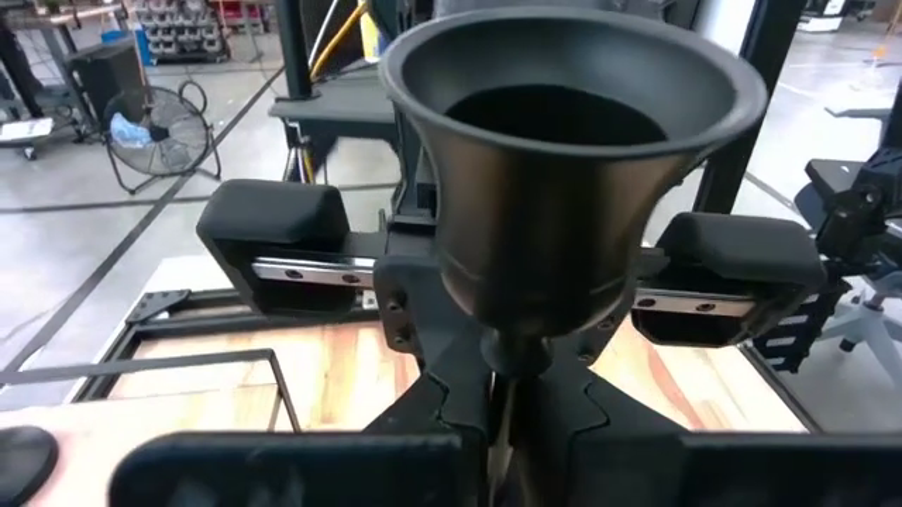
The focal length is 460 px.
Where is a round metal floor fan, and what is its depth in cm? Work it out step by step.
Pixel: (158, 135)
Edge pixels: (150, 87), (167, 177)
Apparent span = √((167 − 150)² + (177 − 87)²) = 92 px
Physical span ≈ 62.1 cm
Depth = focal length × physical span ÷ apparent span = 460 × 62.1 ÷ 92 = 310.5 cm
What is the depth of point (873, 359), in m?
1.600
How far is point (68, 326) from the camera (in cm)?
177.9
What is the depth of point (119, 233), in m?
2.383
